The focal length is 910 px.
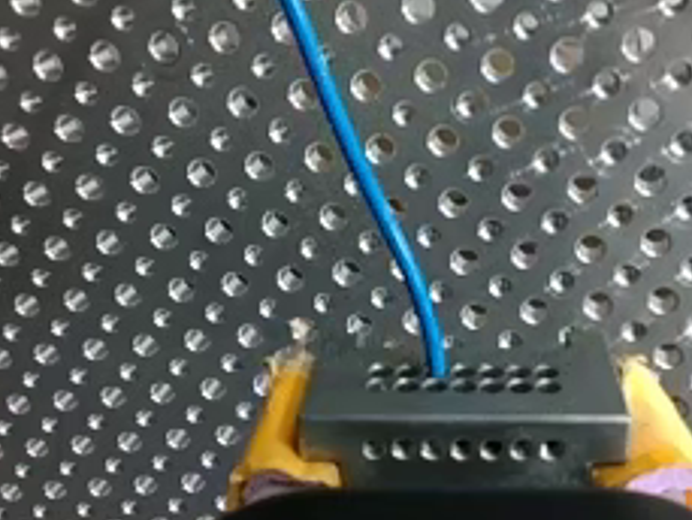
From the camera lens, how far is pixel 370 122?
0.278m

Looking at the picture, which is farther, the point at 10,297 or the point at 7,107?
the point at 10,297

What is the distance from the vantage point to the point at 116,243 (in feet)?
1.061

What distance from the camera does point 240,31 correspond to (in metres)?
0.277

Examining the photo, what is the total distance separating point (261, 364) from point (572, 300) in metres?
0.112

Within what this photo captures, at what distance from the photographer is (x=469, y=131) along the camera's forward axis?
27.0cm

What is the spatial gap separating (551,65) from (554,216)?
4.8 cm

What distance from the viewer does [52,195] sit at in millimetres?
318

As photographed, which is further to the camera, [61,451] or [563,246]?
[61,451]

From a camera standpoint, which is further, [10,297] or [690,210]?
[10,297]

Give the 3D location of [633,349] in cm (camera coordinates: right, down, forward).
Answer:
(9.2, 2.9, 28.5)

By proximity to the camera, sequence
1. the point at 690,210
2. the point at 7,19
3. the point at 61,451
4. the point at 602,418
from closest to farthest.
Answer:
the point at 602,418 < the point at 690,210 < the point at 7,19 < the point at 61,451

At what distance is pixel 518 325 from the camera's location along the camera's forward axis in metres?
0.293

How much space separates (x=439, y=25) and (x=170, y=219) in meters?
0.112

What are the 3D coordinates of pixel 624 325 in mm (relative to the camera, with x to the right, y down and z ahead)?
(89, 21, 283)

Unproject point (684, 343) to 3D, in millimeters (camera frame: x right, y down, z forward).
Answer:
(107, 26, 280)

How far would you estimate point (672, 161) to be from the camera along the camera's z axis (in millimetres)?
258

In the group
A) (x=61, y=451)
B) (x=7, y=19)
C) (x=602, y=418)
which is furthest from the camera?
(x=61, y=451)

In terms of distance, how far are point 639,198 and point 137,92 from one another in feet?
0.519

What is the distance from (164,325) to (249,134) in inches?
3.19

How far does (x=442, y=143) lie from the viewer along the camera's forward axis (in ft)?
0.913

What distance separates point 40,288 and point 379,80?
0.482 ft

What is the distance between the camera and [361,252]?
0.974 feet
